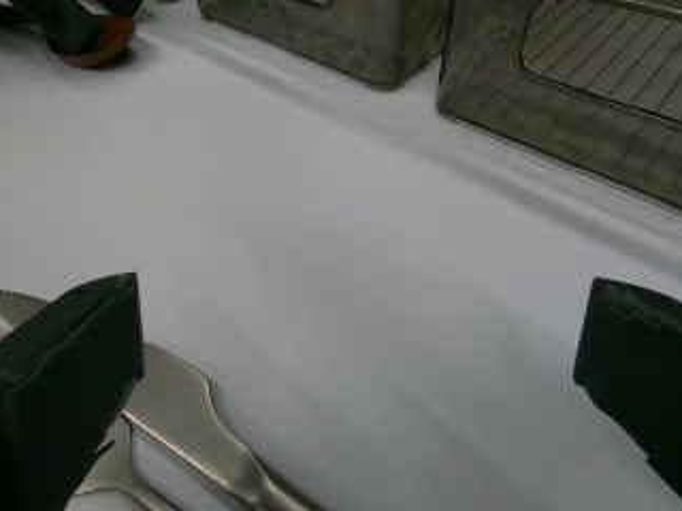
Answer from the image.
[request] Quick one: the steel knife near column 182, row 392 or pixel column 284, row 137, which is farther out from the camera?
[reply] Pixel column 284, row 137.
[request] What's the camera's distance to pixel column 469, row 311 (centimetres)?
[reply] 14.8 centimetres.
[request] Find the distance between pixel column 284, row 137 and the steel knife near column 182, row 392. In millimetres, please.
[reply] 120 millimetres.
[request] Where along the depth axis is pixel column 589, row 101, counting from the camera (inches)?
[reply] 6.8 inches.
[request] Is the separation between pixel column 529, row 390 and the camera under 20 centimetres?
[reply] Yep.
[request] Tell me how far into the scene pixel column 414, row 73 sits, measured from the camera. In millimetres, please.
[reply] 234 millimetres.
